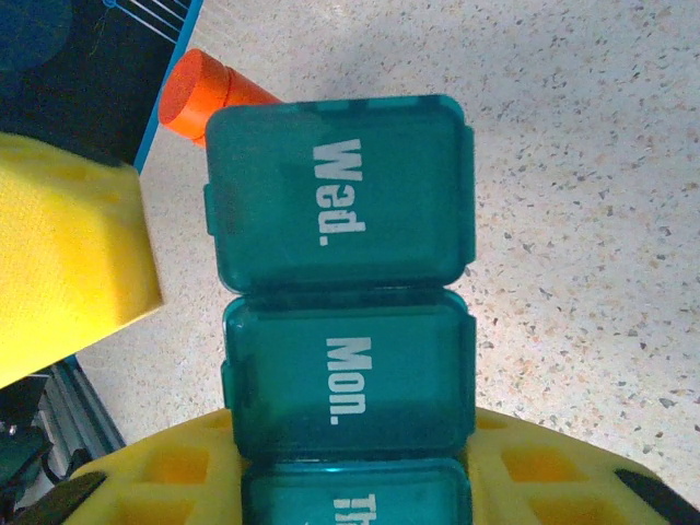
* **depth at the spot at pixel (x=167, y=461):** 0.070 metres
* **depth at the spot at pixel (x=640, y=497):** 0.056 metres
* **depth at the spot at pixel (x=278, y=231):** 0.065 metres
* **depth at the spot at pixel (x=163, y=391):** 0.398 metres
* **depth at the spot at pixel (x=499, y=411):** 0.192 metres
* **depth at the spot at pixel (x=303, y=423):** 0.069 metres
